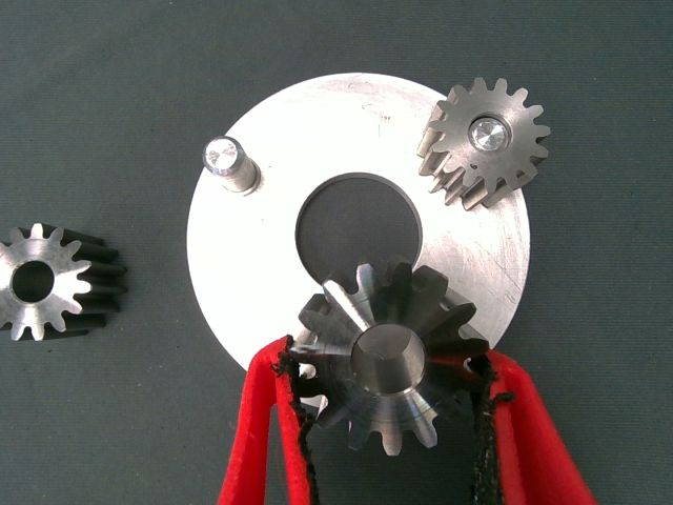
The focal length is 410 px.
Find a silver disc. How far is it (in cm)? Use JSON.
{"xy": [359, 121], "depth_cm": 16.7}
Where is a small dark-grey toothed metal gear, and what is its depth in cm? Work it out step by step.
Location: (480, 149)
Endpoints: (440, 101), (523, 185)
Span in the image = √((523 − 440)² + (185 − 101)²) = 118 px
Actual span ≈ 4.1 cm
Distance from the camera = focal length × actual span ÷ span in the image = 410 × 4.1 ÷ 118 = 14.2 cm
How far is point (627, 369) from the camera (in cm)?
16.6
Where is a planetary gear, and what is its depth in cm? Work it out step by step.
Location: (59, 286)
Endpoints: (63, 229), (63, 335)
Span in the image = 335 − 229 = 106 px
Actual span ≈ 3.7 cm
Distance from the camera = focal length × actual span ÷ span in the image = 410 × 3.7 ÷ 106 = 14.3 cm
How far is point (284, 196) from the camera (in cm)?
16.5
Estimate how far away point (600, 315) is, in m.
0.168
